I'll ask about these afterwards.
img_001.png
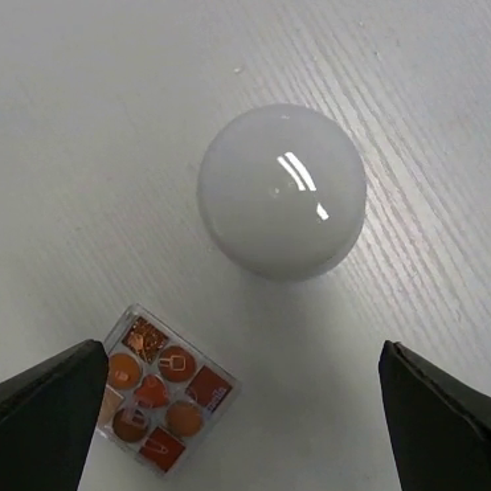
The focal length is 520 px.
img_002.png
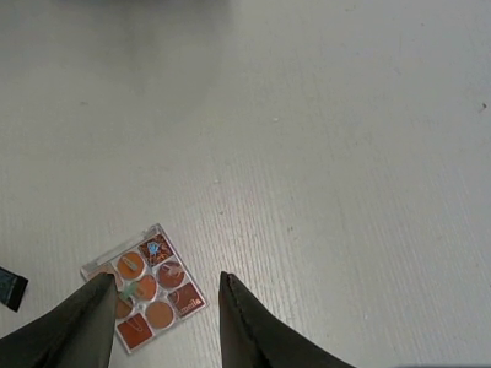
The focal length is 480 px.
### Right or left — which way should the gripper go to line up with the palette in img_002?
left

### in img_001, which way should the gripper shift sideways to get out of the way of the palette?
right

